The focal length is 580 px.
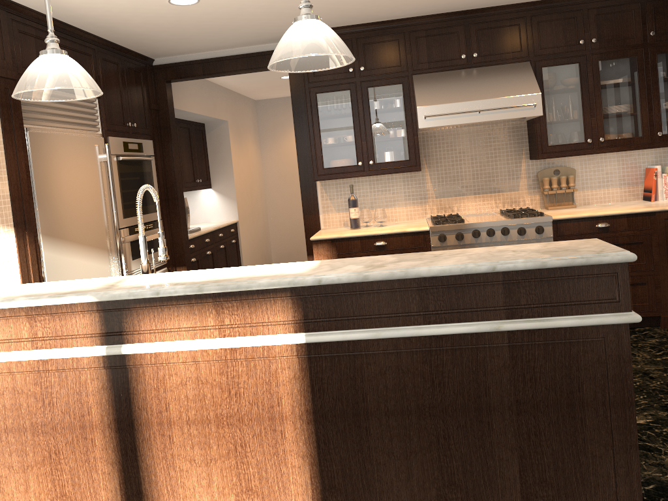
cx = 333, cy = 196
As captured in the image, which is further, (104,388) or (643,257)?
(643,257)

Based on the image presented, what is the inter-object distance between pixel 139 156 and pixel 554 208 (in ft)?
11.4

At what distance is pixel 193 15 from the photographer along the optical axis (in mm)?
4026

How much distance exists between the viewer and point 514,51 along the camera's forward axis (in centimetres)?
461

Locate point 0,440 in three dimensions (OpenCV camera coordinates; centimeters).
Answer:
(-117, 86, 202)

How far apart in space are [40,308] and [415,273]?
1.28m

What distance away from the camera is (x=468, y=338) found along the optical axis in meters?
1.79

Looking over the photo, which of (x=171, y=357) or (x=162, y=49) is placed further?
(x=162, y=49)

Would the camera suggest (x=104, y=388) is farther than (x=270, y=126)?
No

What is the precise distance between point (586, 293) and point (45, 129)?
328 centimetres

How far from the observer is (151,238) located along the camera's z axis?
245cm

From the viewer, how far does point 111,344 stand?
6.36 ft

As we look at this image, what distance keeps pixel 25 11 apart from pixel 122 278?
2.23 m

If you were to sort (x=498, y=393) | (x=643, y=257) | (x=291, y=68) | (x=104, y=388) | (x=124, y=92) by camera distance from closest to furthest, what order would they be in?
(x=498, y=393) < (x=104, y=388) < (x=291, y=68) < (x=643, y=257) < (x=124, y=92)

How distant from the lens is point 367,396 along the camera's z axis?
1.85 m

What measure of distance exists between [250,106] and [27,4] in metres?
5.04

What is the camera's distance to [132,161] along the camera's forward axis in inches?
185

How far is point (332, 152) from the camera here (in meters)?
4.84

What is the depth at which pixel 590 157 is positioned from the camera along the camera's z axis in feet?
16.0

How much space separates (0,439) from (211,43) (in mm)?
3590

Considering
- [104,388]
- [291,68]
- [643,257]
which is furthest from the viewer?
[643,257]

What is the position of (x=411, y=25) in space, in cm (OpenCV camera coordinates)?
(64, -140, 470)

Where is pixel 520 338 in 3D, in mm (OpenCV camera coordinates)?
(573, 440, 1773)
